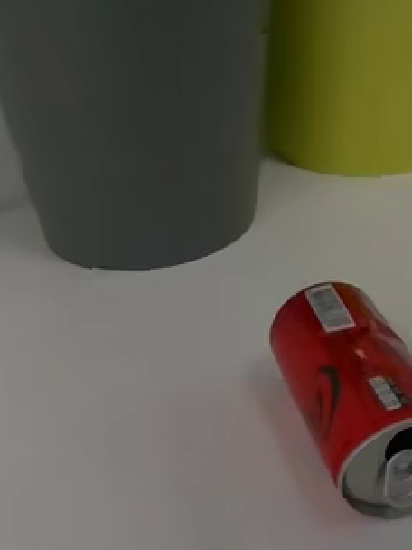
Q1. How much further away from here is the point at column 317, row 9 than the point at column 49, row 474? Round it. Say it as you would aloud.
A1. twenty-one centimetres

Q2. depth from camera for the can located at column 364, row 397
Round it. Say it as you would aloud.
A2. twenty-eight centimetres

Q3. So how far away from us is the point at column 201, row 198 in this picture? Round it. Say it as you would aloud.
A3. forty-six centimetres

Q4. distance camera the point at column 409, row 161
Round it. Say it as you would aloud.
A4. fifty-seven centimetres

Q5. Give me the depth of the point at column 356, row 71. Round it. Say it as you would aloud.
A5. fifty-four centimetres

